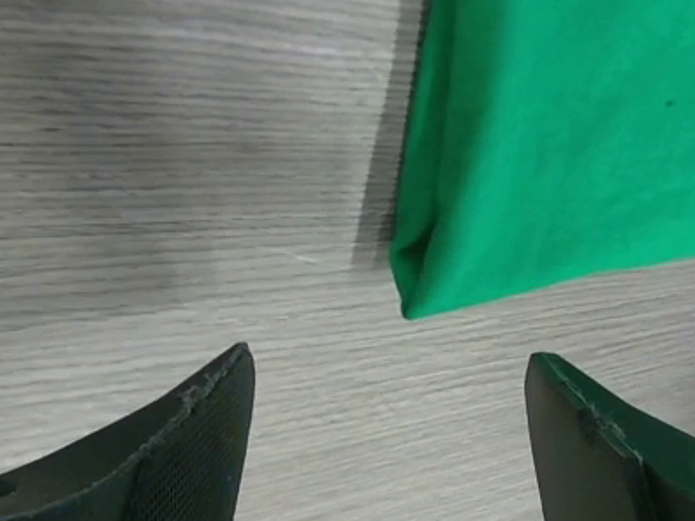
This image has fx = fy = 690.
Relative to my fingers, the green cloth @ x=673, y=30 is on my right.
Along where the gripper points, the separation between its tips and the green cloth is 8.0 cm.
